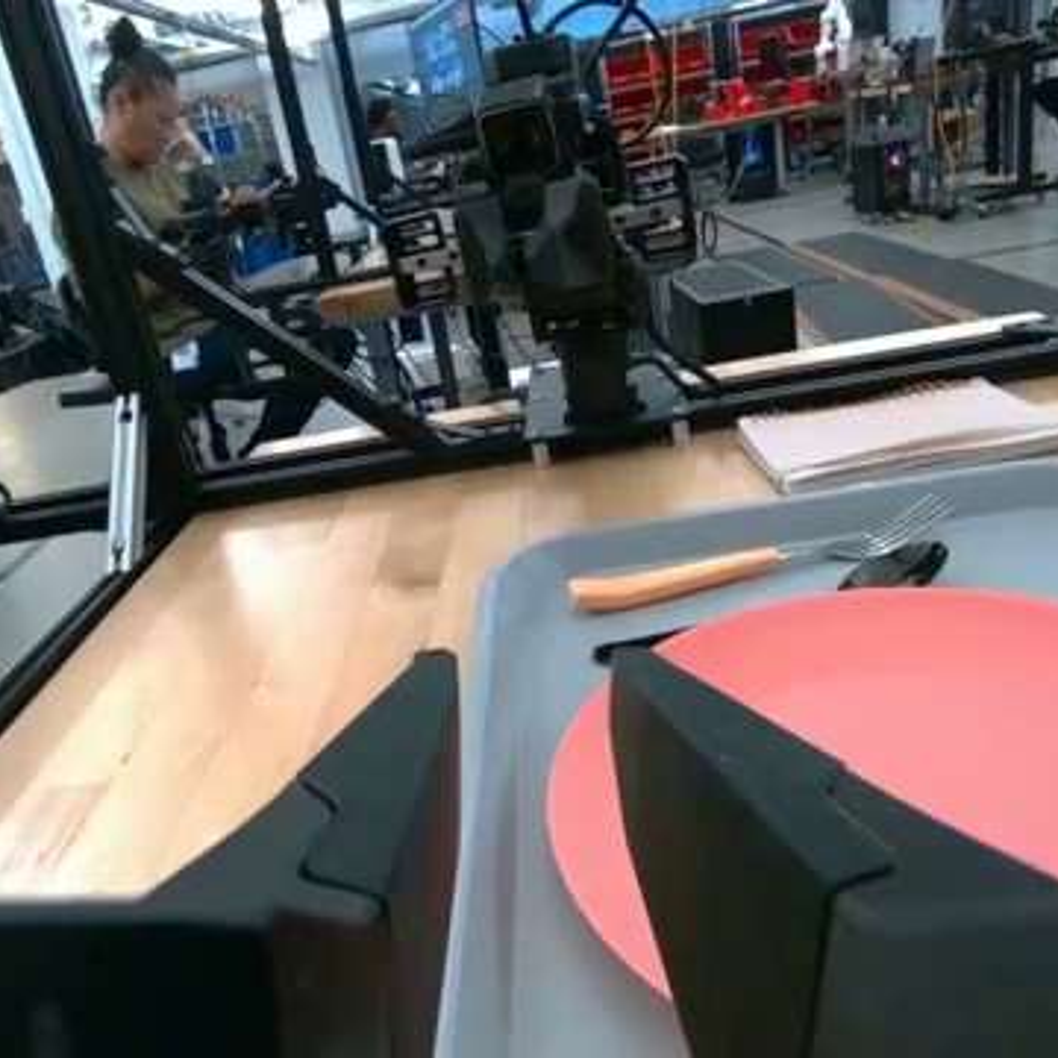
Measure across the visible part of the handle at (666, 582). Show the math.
Actual size: about 11.1 cm
Edge pixels: (573, 598), (776, 564)
Size in the image = sqrt((776 - 573)^2 + (598 - 564)^2) = 206 px
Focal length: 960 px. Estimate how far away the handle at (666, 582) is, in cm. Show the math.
Depth = focal length * actual size / size in the image = 960 * 11.1 / 206 = 51.7 cm
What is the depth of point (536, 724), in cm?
42.2
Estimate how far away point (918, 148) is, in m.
4.904
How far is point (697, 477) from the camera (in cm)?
66.5
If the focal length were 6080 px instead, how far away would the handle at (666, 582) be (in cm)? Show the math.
Depth = focal length * actual size / size in the image = 6080 * 11.1 / 206 = 327.6 cm
